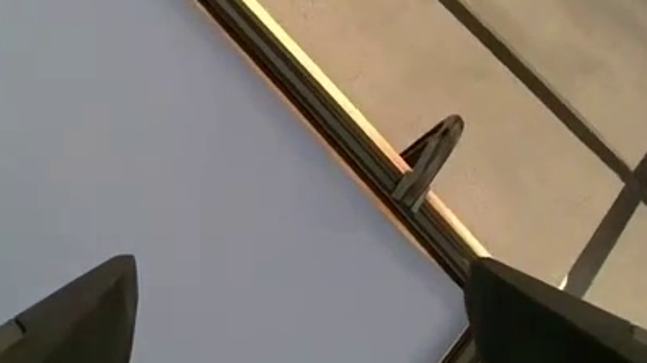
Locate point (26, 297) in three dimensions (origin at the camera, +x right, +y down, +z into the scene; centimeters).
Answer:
(-18.4, 7.2, 30.5)

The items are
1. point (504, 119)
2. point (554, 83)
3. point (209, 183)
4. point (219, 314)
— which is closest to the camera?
point (219, 314)

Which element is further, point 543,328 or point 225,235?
point 225,235

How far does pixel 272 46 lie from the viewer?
42.7 centimetres

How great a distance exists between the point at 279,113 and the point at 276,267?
126mm

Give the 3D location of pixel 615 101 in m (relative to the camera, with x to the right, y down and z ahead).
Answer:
(0.988, -0.272, 1.940)

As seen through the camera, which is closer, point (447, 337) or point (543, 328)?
point (543, 328)

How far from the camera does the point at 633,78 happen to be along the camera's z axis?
2.029 meters

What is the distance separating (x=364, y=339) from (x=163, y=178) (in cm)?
18.2

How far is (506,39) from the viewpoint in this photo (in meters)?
1.856

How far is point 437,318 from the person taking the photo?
0.406 metres

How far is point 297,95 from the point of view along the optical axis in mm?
427

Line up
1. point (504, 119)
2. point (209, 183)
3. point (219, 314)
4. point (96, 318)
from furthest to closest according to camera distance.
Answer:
point (504, 119), point (209, 183), point (219, 314), point (96, 318)

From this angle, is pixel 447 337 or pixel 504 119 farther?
pixel 504 119

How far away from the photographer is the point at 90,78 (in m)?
0.373

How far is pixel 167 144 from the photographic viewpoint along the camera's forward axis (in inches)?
14.84

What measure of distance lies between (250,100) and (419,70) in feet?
4.317

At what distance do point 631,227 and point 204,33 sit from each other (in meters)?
1.693

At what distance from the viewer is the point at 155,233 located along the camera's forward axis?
350 mm

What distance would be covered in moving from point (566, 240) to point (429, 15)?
2.648 ft

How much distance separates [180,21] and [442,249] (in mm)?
276

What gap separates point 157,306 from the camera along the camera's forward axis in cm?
33.2

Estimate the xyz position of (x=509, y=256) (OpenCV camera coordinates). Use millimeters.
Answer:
(502, 207, 1517)
